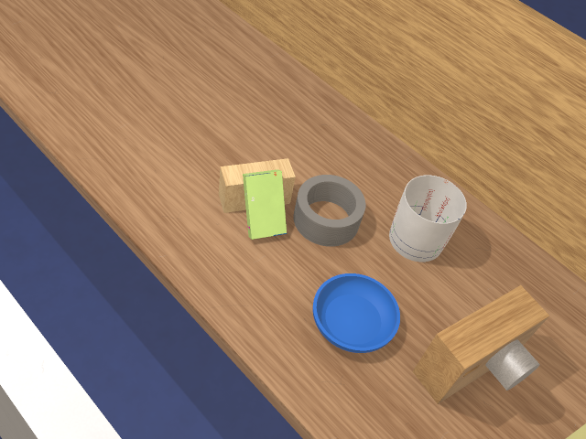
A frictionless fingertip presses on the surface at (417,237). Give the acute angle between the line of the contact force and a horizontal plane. 1 degree
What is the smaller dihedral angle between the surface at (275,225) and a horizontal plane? 51 degrees
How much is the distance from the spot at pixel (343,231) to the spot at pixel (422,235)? 115 mm
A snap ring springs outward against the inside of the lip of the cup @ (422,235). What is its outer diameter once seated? 90 mm
